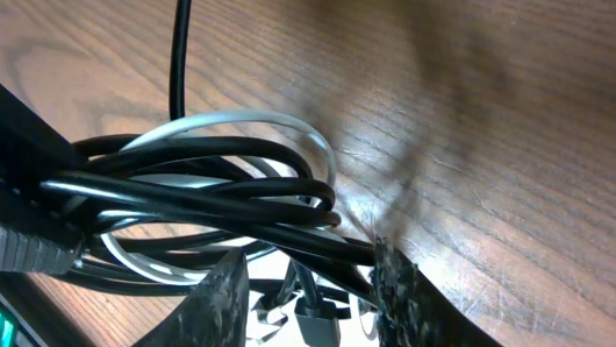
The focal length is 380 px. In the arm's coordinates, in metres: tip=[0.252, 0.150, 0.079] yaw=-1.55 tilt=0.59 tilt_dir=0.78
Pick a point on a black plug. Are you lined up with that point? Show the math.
Black plug: pixel (319, 328)
Spot straight below the gripper: (381, 220)
Offset right in the image: about -0.009 m
Offset up in the image: about -0.028 m
Image right, in the arm's axes = (cos(yaw), sin(yaw)) = (cos(-1.55), sin(-1.55)) = (0.021, -1.000)
Image up, in the arm's axes = (-sin(yaw), cos(yaw)) = (1.000, 0.021)
Move = offset right * image right + offset up * image up = -0.009 * (0.021, -1.000) + (-0.028) * (1.000, 0.021) = (-0.028, 0.008) m
New position = tip + move = (0.252, 0.150) + (-0.028, 0.008) = (0.224, 0.158) m
Distance to move = sqrt((-0.028)^2 + 0.008^2) = 0.029 m
Lined up (within 0.02 m)? 0.029 >= 0.02, so no
